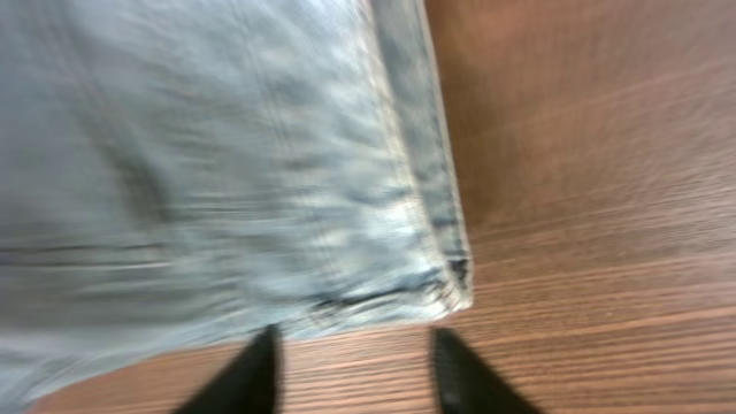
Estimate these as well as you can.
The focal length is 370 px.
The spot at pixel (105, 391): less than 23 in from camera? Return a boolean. true
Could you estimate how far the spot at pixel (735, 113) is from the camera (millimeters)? About 115 mm from the camera.
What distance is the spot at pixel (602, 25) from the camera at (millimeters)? Roughly 113 mm from the viewpoint.
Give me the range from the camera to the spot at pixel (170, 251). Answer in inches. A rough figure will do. Around 7 in.
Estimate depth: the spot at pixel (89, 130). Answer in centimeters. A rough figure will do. 16 cm or so.
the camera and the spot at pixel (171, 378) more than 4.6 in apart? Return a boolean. true
